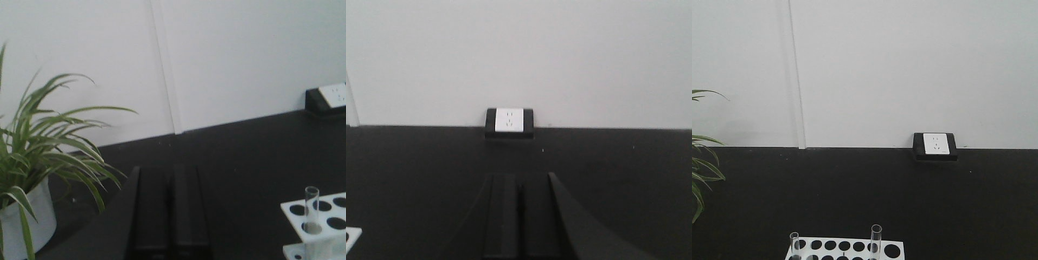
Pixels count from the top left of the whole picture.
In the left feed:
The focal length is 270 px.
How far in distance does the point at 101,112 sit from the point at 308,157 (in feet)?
1.96

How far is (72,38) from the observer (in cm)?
77.0

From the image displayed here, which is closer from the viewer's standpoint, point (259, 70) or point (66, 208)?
point (66, 208)

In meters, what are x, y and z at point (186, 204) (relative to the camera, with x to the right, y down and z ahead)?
(0.006, 0.028, 0.089)

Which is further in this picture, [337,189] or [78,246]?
[337,189]

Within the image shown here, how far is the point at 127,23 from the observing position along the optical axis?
2.522ft

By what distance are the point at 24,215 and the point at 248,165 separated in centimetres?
48.4

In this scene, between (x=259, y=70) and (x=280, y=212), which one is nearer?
(x=280, y=212)

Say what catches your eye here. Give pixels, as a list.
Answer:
- potted plant (32, 217)

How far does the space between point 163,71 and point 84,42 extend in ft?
0.80

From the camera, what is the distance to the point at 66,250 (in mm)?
66

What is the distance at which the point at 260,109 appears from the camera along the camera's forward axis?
89.9cm

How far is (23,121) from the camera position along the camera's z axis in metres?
0.50

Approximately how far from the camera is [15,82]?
799 mm

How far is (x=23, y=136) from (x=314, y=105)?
0.81 m

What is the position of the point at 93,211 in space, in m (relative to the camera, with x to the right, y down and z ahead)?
(-0.164, 0.201, 0.586)

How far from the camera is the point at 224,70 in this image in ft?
2.75

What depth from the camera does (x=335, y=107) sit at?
2.693 feet
